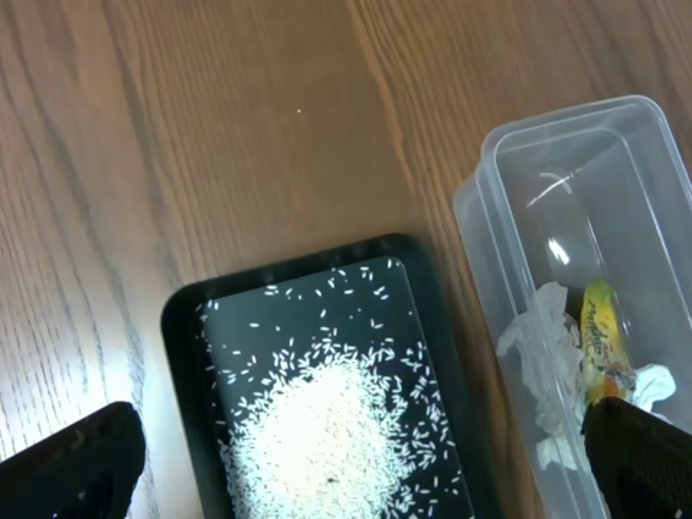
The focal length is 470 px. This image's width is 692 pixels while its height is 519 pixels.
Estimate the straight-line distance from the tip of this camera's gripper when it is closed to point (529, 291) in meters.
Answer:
0.21

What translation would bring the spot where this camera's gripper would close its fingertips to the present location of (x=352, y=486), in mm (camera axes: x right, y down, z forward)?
(3, 131, 244)

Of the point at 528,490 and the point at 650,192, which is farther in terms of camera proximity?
the point at 528,490

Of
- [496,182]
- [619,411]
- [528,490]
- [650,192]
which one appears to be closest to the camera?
[619,411]

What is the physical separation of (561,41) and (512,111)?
8.7 centimetres

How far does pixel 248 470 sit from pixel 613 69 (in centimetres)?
45.6

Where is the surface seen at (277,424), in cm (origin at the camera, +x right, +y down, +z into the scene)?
(-4.9, 12.0, 34.0)

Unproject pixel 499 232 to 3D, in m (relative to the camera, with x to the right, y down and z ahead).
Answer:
(0.095, -0.017, 0.287)

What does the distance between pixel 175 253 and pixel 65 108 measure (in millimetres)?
140

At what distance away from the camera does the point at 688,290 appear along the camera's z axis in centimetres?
31.4

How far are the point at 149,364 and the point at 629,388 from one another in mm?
344

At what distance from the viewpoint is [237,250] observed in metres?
0.36

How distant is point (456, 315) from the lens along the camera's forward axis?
0.37 meters

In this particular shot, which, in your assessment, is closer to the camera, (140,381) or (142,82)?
(140,381)

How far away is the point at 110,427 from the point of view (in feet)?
0.29

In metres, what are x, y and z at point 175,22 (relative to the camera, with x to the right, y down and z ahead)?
(-0.138, -0.191, 0.380)

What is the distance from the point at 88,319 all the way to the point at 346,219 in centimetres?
20.2

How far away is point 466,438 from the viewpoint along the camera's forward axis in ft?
1.15

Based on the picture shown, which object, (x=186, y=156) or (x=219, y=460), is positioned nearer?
(x=219, y=460)

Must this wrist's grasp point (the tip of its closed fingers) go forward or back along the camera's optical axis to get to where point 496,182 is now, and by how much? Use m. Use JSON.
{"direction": "forward", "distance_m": 0.184}

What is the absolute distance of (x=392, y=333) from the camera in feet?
1.18

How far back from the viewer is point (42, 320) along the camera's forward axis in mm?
338

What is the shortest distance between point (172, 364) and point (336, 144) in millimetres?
206

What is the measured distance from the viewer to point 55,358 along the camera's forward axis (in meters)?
0.34

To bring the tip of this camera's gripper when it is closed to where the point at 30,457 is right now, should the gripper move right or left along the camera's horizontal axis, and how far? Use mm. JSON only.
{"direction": "left", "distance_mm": 50}

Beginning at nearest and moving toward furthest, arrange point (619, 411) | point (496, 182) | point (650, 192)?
point (619, 411), point (496, 182), point (650, 192)

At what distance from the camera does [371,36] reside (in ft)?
1.30
